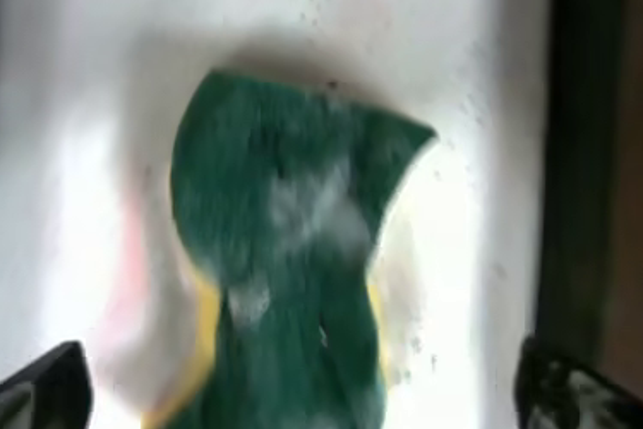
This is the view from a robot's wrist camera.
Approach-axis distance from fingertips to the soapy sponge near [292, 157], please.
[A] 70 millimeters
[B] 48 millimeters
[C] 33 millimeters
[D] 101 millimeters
[A]
